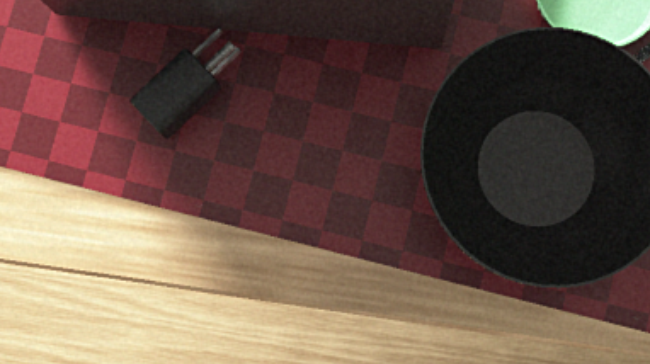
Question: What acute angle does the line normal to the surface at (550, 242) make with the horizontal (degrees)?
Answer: 47°

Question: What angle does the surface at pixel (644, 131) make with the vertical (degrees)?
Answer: 29°

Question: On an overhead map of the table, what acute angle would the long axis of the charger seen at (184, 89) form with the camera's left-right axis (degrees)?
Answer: 44°

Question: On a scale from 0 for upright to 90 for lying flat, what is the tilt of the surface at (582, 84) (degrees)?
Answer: 39°

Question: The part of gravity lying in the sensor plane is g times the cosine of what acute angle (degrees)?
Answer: 84°

